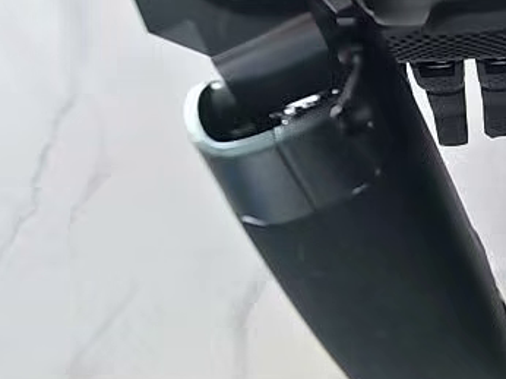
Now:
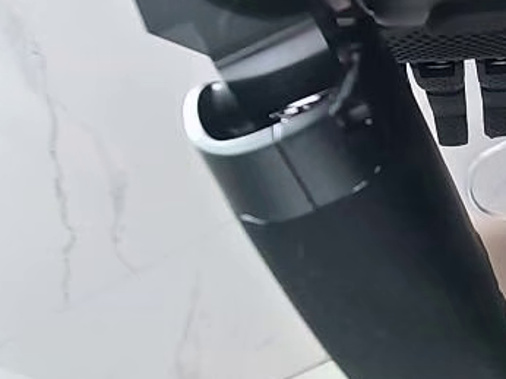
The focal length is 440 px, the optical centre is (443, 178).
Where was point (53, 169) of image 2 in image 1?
[47, 136]
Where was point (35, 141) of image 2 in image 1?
[43, 106]
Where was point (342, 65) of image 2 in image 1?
on the gripper
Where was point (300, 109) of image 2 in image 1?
moved
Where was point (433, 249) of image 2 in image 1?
on the gripper
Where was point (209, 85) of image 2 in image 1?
on the gripper
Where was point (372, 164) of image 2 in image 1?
on the gripper
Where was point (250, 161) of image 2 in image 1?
on the gripper
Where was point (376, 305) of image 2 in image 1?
on the gripper
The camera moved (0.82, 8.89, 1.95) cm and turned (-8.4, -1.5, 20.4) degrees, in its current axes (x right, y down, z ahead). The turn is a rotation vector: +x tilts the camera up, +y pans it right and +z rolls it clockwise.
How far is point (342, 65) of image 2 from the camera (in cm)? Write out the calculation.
Same point in image 1: it moves with the camera, so can't triangulate
Depth ≈ 6.4 cm
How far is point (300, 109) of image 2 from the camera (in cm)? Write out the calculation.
Same point in image 1: it moved, so can't triangulate
Depth ≈ 6.4 cm
